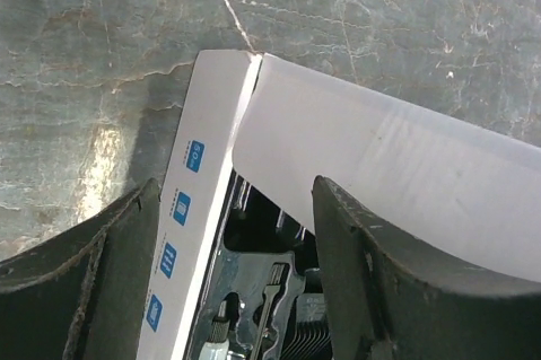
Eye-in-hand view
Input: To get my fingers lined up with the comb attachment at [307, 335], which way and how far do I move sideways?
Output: 45 millimetres right
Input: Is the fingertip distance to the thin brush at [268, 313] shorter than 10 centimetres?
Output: No
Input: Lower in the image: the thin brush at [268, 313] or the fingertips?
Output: The thin brush at [268, 313]
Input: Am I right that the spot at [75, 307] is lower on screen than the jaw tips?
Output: Yes
